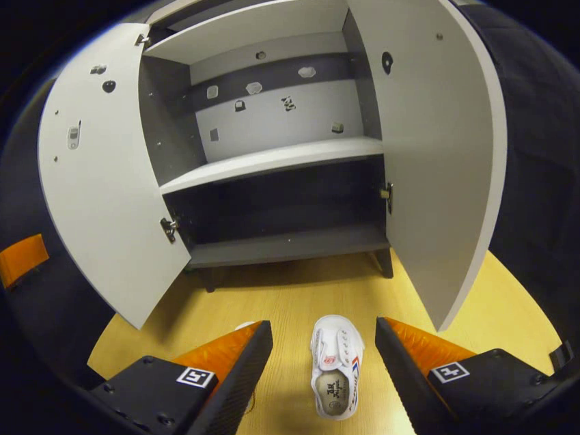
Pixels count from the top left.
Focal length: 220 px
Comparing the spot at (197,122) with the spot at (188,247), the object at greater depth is the spot at (197,122).
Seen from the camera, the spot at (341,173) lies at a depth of 63.4 centimeters.
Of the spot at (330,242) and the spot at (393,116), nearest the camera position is the spot at (393,116).
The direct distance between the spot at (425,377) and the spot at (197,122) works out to 78.3 centimeters.
